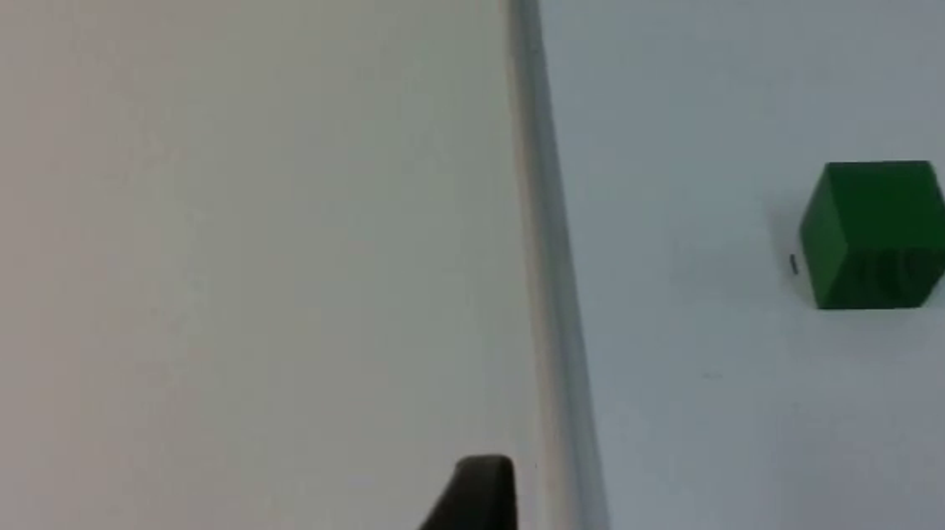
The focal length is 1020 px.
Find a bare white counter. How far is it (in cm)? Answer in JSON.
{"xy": [253, 211], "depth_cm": 50.0}
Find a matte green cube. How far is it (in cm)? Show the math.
Pixel: (878, 236)
Edge pixels: (879, 163), (879, 308)
Apparent size = 308 - 163 = 145 px
Actual size ≈ 6.7 cm
Depth = focal length · actual size / apparent size = 1020 · 6.7 / 145 = 47.1 cm
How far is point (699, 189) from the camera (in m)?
0.520
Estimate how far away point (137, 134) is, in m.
0.529
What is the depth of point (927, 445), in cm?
43.7
